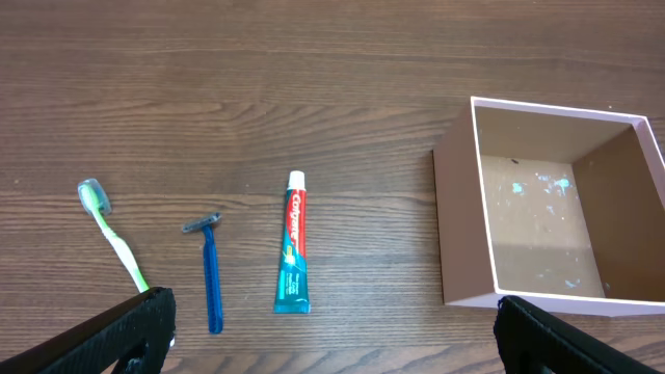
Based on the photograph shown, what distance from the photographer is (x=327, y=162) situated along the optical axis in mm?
397

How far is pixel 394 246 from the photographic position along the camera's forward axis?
0.364 m

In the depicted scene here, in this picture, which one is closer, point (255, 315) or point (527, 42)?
point (255, 315)

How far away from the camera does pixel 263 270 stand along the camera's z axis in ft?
1.118

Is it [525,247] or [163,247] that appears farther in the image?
[525,247]

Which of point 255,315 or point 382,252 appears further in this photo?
point 382,252

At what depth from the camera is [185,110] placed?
0.407 m

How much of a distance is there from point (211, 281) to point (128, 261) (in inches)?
3.17

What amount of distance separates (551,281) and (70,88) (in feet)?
1.967

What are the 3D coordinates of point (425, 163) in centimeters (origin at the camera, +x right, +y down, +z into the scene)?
(11.1, -3.0, 41.0)

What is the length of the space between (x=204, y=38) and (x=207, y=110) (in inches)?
4.69

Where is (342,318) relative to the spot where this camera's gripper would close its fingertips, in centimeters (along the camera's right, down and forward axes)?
(0.9, 9.4, 23.4)

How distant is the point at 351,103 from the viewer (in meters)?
0.435

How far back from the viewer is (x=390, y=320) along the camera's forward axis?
33.3cm

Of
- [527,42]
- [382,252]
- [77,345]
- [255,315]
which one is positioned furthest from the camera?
[527,42]

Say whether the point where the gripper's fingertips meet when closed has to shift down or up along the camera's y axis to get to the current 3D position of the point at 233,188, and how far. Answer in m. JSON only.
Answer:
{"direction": "up", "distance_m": 0.033}

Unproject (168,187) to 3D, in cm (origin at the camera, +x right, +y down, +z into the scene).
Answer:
(-17.9, -0.1, 36.6)

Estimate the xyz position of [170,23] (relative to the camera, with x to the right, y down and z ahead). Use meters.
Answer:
(-0.224, -0.227, 0.461)

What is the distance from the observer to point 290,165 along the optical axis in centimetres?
39.1

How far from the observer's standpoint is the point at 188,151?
15.18 inches

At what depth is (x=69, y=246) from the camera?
13.05 inches

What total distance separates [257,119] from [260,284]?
0.640ft

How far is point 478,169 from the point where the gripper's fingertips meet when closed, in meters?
0.242

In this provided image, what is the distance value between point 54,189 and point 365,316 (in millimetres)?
350

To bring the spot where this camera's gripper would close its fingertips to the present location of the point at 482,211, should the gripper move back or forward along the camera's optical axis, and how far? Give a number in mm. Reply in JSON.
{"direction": "forward", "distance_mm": 186}

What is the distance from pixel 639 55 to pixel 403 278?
537mm

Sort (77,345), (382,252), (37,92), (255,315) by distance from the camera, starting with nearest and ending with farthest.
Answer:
(77,345)
(255,315)
(382,252)
(37,92)
